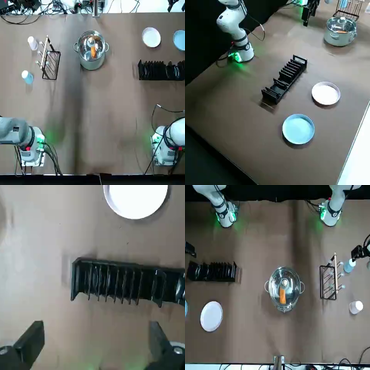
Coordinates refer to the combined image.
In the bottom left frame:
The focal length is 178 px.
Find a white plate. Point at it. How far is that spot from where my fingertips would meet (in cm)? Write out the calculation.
Where the fingertips would meet: at (97, 323), depth ≈ 15.6 cm
White plate: at (135, 185), depth ≈ 52.8 cm
Forward = object depth - fingertip depth = 52.8 - 15.6 = 37.2 cm
Right of the fingertips ≈ 9.4 cm
Down from the fingertips ≈ -28.1 cm
Total distance = sqrt(forward^2 + right^2 + down^2) = sqrt(37.2^2 + 9.4^2 + (-28.1)^2) = 47.6 cm
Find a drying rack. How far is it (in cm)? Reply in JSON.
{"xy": [138, 285], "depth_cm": 55.8}
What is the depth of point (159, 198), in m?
0.527
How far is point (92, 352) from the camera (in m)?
0.671
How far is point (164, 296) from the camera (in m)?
0.574
